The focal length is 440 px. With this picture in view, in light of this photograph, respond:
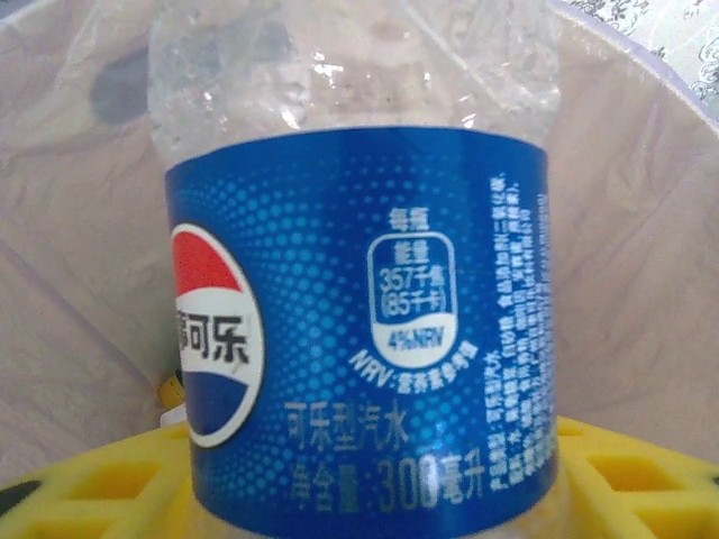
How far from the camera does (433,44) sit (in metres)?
0.068

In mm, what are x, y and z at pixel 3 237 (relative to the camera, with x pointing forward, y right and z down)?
(147, -122, -11)

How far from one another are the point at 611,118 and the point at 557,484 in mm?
162

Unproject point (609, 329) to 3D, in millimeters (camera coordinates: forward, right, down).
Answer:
(202, 113, 27)

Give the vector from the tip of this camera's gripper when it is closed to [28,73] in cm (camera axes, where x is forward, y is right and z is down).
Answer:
(4.1, -10.4, -9.5)

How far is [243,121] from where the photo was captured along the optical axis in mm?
65

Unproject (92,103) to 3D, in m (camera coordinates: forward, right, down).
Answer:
(0.156, -0.098, -0.060)

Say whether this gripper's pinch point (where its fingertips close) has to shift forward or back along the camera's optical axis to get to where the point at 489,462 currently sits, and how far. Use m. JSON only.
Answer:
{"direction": "back", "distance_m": 0.037}

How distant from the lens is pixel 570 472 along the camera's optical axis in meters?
0.066

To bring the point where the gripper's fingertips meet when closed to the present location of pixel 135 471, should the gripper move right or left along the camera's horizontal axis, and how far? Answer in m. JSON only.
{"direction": "left", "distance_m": 0.038}

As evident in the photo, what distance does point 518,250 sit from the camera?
0.061m

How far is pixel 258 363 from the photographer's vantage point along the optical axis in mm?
55

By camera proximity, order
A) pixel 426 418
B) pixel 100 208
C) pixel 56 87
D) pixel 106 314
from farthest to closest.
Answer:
1. pixel 106 314
2. pixel 100 208
3. pixel 56 87
4. pixel 426 418

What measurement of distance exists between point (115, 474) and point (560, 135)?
8.03 inches

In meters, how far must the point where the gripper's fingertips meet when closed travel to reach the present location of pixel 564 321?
0.170

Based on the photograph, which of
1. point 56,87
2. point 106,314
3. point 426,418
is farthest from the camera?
point 106,314

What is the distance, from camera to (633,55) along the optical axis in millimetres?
163

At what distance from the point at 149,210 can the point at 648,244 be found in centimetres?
22.4

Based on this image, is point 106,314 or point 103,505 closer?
point 103,505

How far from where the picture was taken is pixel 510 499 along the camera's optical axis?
57mm

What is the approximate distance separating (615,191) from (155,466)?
0.195 meters

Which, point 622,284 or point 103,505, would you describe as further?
point 622,284

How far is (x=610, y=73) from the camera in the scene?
17.0cm

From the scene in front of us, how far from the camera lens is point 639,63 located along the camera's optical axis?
163 mm

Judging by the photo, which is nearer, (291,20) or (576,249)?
(291,20)

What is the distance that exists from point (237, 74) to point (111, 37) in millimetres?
115
